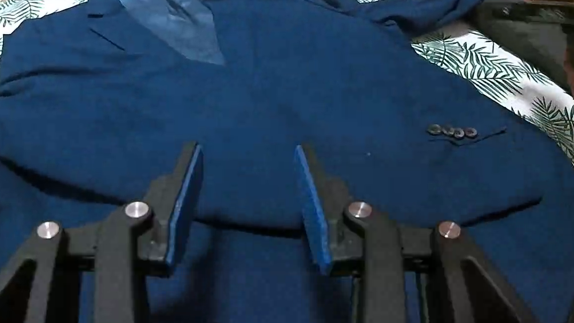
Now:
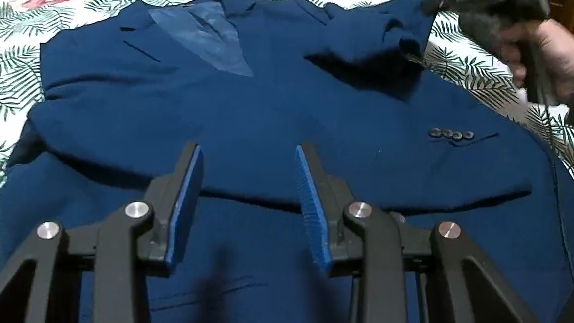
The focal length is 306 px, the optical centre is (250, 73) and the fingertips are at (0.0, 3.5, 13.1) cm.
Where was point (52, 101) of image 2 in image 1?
[4, 98]
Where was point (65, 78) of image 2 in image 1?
[22, 71]
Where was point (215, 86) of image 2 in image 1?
[183, 77]
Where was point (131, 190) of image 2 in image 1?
[70, 199]
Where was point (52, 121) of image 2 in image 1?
out of view
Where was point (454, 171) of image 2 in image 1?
[455, 175]
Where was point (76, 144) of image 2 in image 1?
[18, 147]
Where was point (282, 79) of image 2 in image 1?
[262, 68]
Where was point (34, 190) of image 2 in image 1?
out of view
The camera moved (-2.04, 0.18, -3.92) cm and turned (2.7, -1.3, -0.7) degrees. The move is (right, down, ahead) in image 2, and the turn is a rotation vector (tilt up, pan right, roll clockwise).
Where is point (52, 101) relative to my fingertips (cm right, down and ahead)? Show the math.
In image 1: (4, 98)
Lens distortion: too large to triangulate
Estimated depth ≈ 23.0 cm
Right of the camera ≈ -17.6 cm
Down from the camera ≈ 2.5 cm
From the fingertips = (right, down, depth) − fingertips = (-17.6, 2.5, 23.0) − (0.0, 3.5, 13.1) = (-17.6, -1.0, 9.9) cm
Would the fingertips close on that exact spot? no
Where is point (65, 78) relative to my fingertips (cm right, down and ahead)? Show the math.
In image 1: (22, 71)
Lens distortion: too large to triangulate
Estimated depth ≈ 27.1 cm
Right of the camera ≈ -18.8 cm
Down from the camera ≈ 0.5 cm
From the fingertips = (right, down, depth) − fingertips = (-18.8, 0.5, 27.1) − (0.0, 3.5, 13.1) = (-18.8, -3.0, 14.0) cm
Would the fingertips close on that exact spot? no
